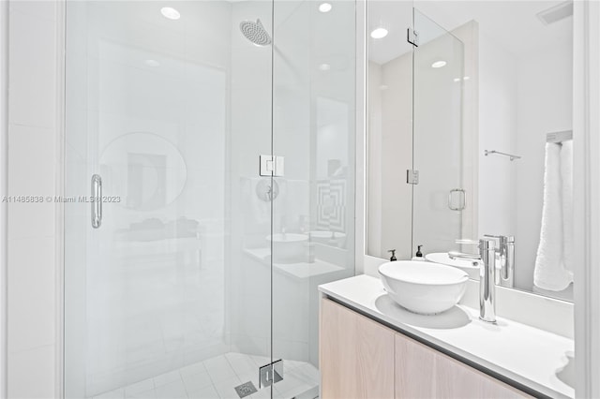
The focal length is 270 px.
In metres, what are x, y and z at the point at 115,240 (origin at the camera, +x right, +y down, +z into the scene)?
(-0.93, 0.21, 1.37)

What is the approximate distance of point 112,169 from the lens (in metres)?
1.31

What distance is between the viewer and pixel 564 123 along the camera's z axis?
2.93 ft

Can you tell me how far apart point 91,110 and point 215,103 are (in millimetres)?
630

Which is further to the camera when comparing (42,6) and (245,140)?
(245,140)

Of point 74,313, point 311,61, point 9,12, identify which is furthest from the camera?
point 311,61

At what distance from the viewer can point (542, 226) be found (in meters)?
0.94

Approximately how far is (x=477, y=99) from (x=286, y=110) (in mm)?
928

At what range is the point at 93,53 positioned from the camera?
125cm

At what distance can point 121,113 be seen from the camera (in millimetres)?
1351

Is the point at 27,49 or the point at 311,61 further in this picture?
the point at 311,61

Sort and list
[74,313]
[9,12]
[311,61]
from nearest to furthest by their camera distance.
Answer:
1. [9,12]
2. [74,313]
3. [311,61]

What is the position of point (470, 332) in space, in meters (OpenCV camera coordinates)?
(0.54, 0.42, 0.86)

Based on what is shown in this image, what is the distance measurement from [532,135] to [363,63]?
94 centimetres

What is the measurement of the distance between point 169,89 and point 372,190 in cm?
127

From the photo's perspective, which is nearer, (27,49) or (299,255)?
(27,49)

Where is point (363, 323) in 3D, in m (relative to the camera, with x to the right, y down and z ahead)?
(0.25, 0.49, 1.07)

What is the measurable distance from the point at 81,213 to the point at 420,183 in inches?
62.7

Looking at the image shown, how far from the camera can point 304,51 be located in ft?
5.19

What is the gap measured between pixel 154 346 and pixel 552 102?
81.3 inches

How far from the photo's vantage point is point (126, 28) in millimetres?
1372

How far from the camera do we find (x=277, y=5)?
1540 millimetres

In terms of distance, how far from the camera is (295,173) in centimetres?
157
